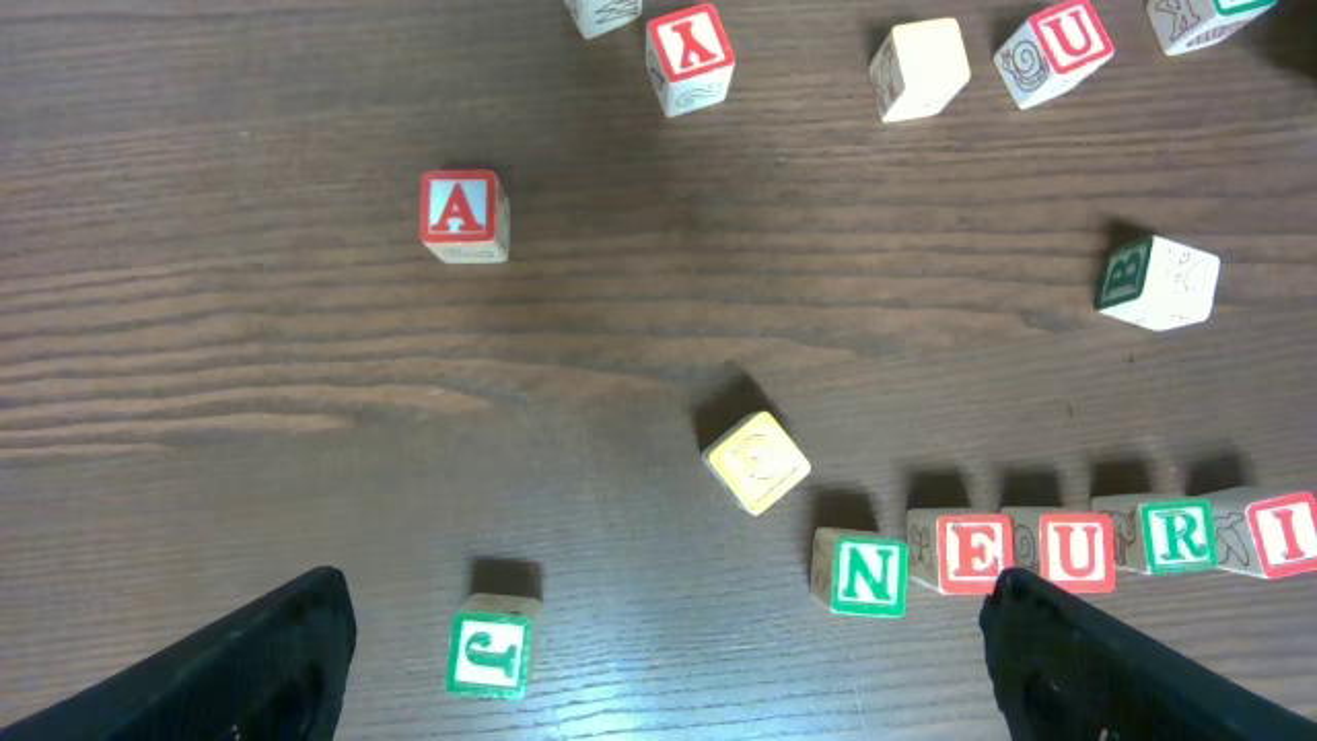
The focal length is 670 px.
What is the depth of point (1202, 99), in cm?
32.0
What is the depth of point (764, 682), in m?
0.281
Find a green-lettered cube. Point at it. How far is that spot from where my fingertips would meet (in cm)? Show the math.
Where the fingertips would meet: pixel (657, 607), depth ≈ 9.5 cm
Green-lettered cube: pixel (490, 649), depth ≈ 24.8 cm
Ahead = object depth - fingertip depth = 24.8 - 9.5 = 15.3 cm
Right of the fingertips ≈ -6.3 cm
Down from the fingertips ≈ 7.0 cm
Distance = √(ahead² + right² + down²) = √(15.3² + (-6.3)² + 7.0²) = 18.0 cm
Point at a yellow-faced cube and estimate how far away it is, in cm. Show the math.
Position in the image: (756, 462)
Edge pixels: (731, 430), (782, 492)
Size in pixels = √((782 - 731)² + (492 - 430)²) = 80 px
Real size ≈ 3.1 cm
Distance from the camera = focal length × real size / size in pixels = 670 × 3.1 / 80 = 26.0 cm
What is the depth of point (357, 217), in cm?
29.3
